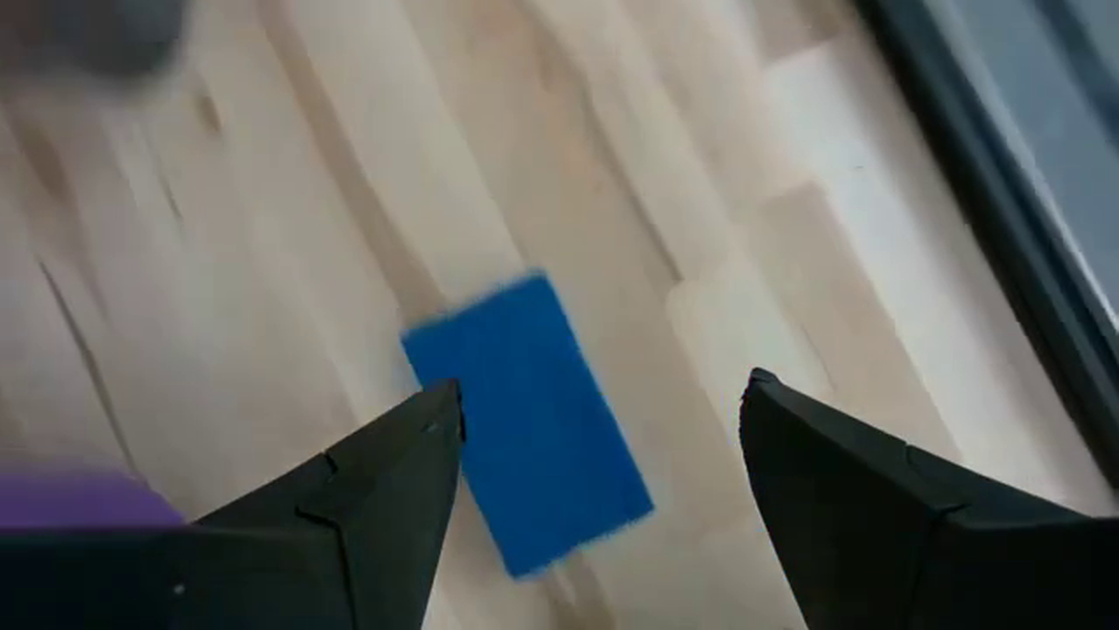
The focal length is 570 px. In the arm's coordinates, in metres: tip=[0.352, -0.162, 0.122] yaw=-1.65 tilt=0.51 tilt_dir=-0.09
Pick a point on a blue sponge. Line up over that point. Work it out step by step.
Blue sponge: at (534, 426)
Where the gripper would land: (580, 405)
Gap right in the image ≈ -0.018 m
Gap up in the image ≈ -0.008 m
Image right, in the arm's axes = (cos(yaw), sin(yaw)) = (cos(-1.65), sin(-1.65)) = (-0.079, -0.997)
Image up, in the arm's axes = (-sin(yaw), cos(yaw)) = (0.997, -0.079)
Move = gap right × image right + gap up × image up = -0.018 × (-0.079, -0.997) + (-0.008) × (0.997, -0.079) = (-0.007, 0.019) m
New position = tip + move = (0.352, -0.162) + (-0.007, 0.019) = (0.345, -0.143) m
Distance to move = √((-0.007)² + 0.019²) = 0.02025 m
Lined up before the move (within 0.02 m)? 0.02025 ≥ 0.02, so no
